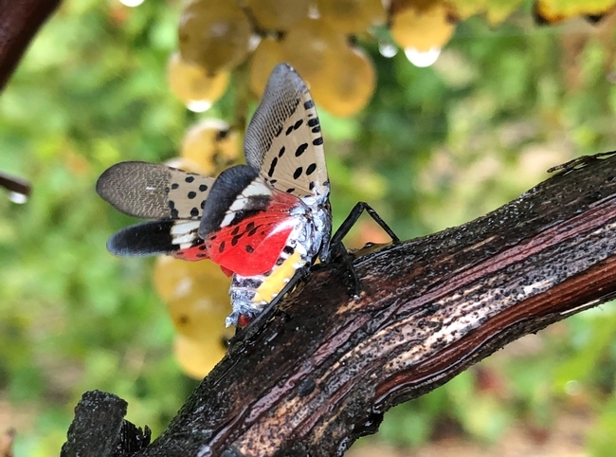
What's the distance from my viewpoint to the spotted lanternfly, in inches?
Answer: ~4.5 inches
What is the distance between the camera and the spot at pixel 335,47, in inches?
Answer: ~6.7 inches
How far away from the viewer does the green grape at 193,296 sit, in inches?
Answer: ~6.1 inches
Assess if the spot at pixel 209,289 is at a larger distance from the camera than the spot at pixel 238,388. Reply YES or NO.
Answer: YES
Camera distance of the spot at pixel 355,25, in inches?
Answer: ~6.5 inches
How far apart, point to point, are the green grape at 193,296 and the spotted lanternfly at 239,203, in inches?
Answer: ~1.7 inches
